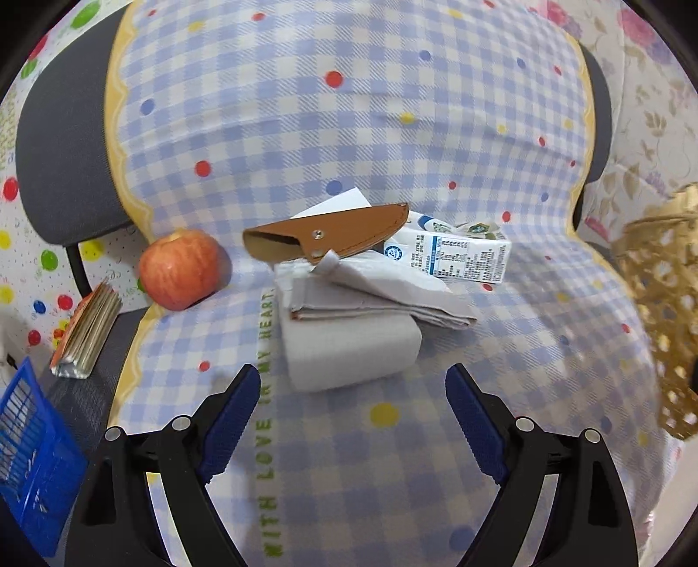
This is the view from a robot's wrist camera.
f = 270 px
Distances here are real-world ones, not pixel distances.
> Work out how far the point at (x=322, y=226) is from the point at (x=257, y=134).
Somewhere around 9.5cm.
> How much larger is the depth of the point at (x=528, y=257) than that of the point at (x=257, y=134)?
I'd say 8.6cm.
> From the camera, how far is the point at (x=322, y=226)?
18.2cm, roughly.
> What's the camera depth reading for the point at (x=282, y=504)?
The camera is 10.2cm from the point at (x=282, y=504).
